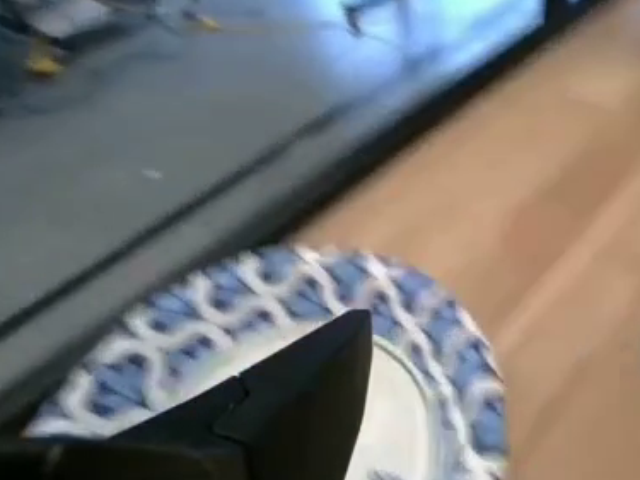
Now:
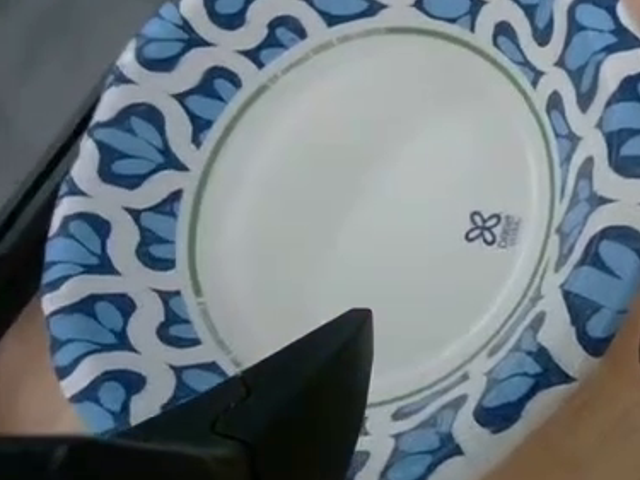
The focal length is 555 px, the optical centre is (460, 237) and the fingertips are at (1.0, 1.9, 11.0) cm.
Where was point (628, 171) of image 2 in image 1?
[484, 454]
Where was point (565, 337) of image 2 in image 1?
out of view
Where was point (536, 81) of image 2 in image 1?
[434, 387]
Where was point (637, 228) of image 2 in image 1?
out of view
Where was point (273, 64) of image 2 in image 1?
[245, 341]
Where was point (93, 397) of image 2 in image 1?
out of view
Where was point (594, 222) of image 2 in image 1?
out of view
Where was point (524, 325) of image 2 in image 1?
out of view
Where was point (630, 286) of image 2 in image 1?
out of view
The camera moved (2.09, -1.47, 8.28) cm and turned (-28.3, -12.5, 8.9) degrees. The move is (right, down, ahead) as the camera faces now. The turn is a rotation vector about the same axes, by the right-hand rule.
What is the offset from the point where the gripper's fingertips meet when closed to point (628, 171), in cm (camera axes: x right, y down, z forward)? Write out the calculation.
Match in image 1: (484, 454)
Lens distortion: small, but the shift is too small to rely on once the turn is undone
Depth by eye: about 12.0 cm
Right of the camera = (x - centre x) * depth / focal length = (628 - 460) * 12.0 / 555 = 3.6 cm
Down from the camera = (y - centre y) * depth / focal length = (171 - 237) * 12.0 / 555 = -1.4 cm
From the fingertips = (right, down, depth) - fingertips = (3.6, -1.4, 12.0) - (1.0, 1.9, 11.0) = (2.6, -3.3, 1.0) cm
Between the fingers? no
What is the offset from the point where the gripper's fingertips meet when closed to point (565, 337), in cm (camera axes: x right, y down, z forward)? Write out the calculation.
Match in image 1: out of view, so can't triangulate
Depth by eye: about 11.3 cm
Right of the camera = (x - centre x) * depth / focal length = (565 - 460) * 11.3 / 555 = 2.1 cm
Down from the camera = (y - centre y) * depth / focal length = (337 - 237) * 11.3 / 555 = 2.0 cm
From the fingertips = (right, down, depth) - fingertips = (2.1, 2.0, 11.3) - (1.0, 1.9, 11.0) = (1.1, 0.1, 0.3) cm
Between the fingers? yes
